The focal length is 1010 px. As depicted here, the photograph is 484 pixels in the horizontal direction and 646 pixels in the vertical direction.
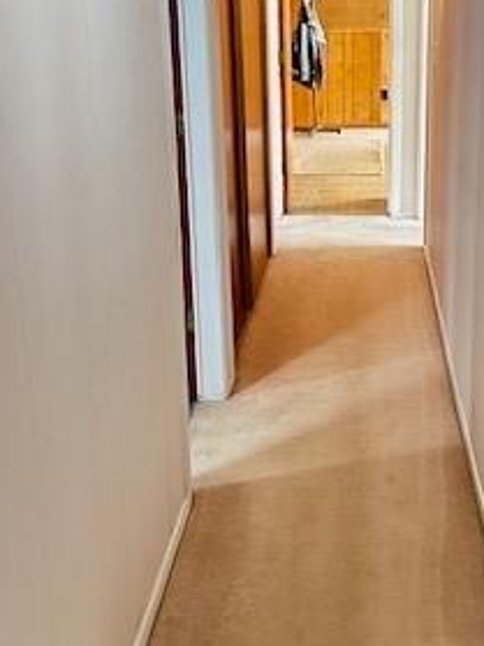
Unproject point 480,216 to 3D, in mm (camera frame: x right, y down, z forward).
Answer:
(748, -334, 3119)

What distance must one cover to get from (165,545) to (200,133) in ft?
5.01

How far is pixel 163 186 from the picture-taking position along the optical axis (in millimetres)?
2725

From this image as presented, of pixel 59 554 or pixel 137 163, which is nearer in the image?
pixel 59 554

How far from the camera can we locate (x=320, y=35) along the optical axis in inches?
337

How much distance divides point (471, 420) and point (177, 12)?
5.61ft

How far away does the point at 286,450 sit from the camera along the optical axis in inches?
137

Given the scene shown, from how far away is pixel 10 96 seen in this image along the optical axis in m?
1.58

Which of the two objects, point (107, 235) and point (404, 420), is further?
point (404, 420)

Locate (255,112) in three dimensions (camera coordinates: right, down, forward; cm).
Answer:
(7, -108, 515)

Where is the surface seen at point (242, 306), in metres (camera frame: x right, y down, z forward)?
(0.00, -0.08, 4.67)

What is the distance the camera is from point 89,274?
203 centimetres

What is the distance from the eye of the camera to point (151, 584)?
2585mm

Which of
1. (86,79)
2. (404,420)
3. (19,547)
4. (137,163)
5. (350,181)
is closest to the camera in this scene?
(19,547)

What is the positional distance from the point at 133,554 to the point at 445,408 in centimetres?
168

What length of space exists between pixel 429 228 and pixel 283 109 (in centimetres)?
168

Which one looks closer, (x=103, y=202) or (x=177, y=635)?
(x=103, y=202)

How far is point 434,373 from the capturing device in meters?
4.06

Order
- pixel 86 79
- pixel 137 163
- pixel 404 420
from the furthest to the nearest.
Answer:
1. pixel 404 420
2. pixel 137 163
3. pixel 86 79

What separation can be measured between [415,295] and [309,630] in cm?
279

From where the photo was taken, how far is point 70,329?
6.26 feet

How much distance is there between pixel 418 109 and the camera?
625 centimetres

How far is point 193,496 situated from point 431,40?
3269mm
